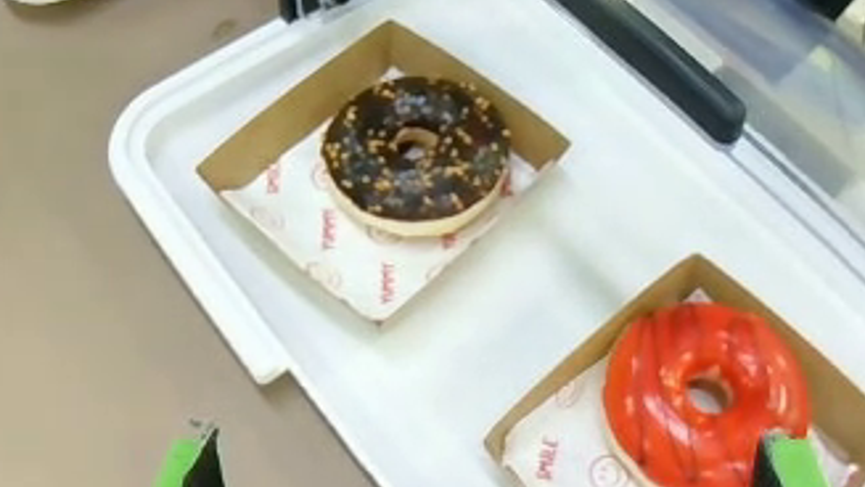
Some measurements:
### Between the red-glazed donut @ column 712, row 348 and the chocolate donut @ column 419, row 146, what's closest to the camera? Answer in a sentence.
Of the chocolate donut @ column 419, row 146 and the red-glazed donut @ column 712, row 348, the one nearer the lens is the red-glazed donut.

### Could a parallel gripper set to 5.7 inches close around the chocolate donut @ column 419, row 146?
yes

